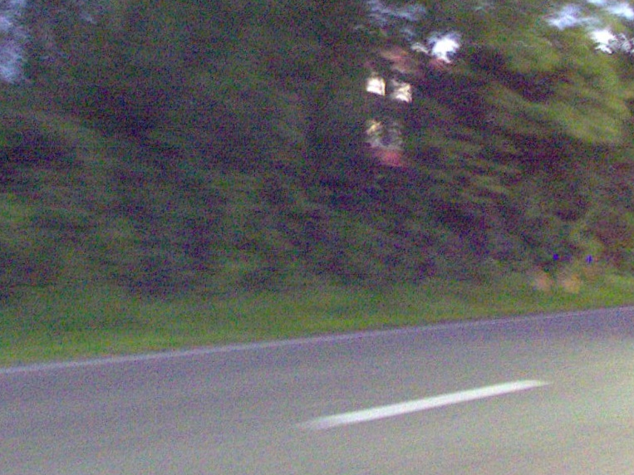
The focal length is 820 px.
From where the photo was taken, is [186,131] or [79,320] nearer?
[79,320]

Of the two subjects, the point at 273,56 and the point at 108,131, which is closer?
the point at 108,131

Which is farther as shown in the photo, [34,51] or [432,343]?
[34,51]

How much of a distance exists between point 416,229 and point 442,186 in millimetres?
1242

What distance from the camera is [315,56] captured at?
707 inches

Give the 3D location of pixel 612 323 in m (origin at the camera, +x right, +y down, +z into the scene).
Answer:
(5.05, 1.41, 14.64)

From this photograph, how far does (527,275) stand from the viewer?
2324 centimetres

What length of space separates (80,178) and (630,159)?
21.9 m

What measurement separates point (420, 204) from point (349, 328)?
9.62 meters

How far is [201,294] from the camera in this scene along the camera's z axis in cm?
1575

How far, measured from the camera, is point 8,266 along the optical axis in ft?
41.8

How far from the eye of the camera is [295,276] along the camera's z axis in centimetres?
1731

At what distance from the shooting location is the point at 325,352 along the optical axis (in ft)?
33.3

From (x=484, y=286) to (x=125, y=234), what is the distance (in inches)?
340

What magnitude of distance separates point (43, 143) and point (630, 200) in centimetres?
2141

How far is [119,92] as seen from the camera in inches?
611

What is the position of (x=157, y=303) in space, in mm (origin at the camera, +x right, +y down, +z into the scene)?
(-2578, 1023, 13121)

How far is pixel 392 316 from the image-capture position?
15396mm

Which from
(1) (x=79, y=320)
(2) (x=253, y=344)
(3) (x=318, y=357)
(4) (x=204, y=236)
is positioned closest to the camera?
(3) (x=318, y=357)

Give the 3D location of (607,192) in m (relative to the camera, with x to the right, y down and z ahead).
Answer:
(9.57, -1.47, 28.18)

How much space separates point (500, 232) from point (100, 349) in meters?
15.7

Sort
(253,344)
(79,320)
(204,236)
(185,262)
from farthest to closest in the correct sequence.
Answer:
(204,236)
(185,262)
(79,320)
(253,344)

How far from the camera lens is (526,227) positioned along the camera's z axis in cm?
2403
